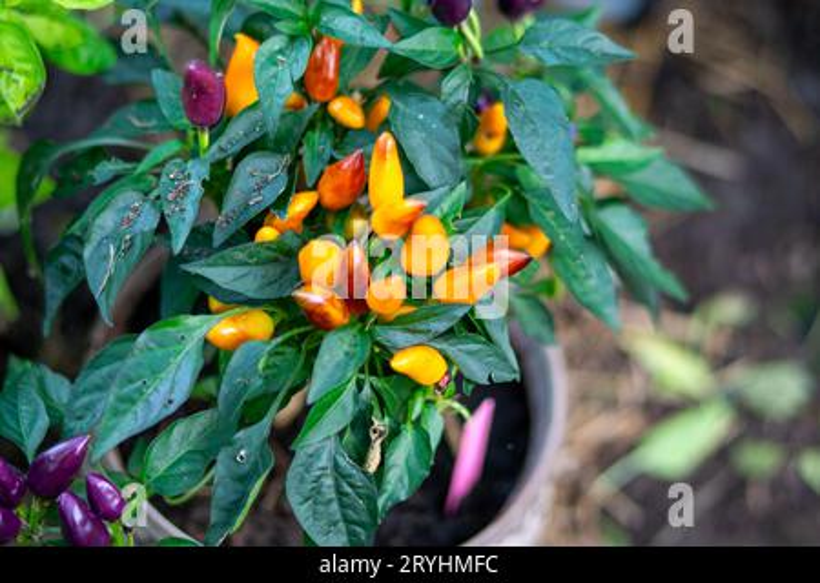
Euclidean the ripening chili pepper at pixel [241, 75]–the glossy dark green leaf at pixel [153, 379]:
0.130 meters.
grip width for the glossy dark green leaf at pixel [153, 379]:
0.027 meters.
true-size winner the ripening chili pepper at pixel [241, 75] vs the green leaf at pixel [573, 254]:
The green leaf.
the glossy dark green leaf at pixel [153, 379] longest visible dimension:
0.067 meters.
